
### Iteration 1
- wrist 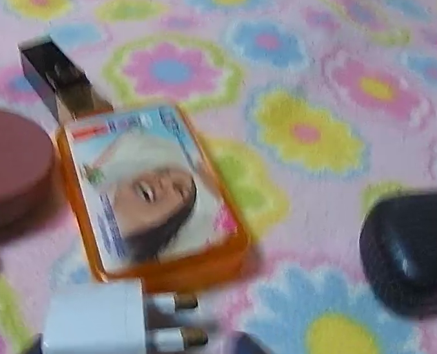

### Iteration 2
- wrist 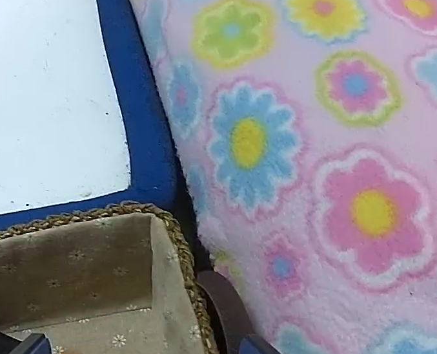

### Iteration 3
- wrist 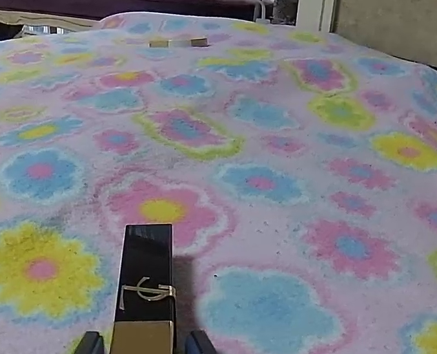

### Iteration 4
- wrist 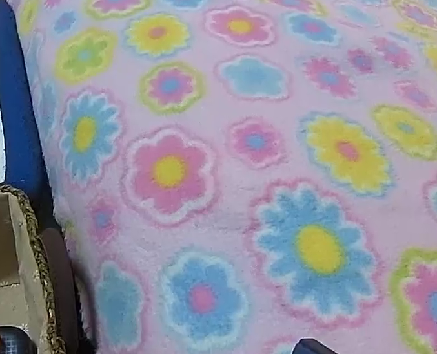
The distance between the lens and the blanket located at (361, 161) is 0.299 m.
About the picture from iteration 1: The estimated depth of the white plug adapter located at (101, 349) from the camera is 0.107 m.
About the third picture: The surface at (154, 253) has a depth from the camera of 0.183 m.
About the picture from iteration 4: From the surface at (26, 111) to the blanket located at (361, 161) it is 0.310 m.
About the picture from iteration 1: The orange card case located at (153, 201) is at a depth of 0.175 m.
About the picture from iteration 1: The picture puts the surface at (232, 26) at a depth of 0.298 m.
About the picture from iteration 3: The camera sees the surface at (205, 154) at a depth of 0.293 m.
